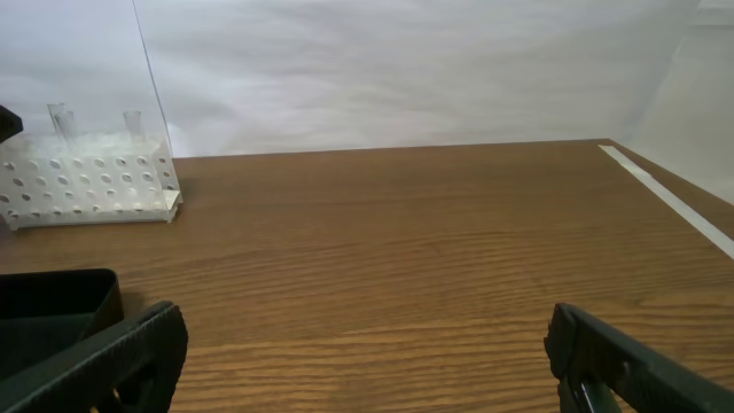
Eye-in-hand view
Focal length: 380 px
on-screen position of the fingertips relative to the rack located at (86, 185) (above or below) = below
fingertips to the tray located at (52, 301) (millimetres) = 343
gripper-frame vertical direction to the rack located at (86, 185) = down
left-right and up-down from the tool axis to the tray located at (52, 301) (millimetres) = left: 267; down: 142
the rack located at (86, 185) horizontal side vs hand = left
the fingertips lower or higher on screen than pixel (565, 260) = lower
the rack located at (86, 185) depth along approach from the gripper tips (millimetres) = 292
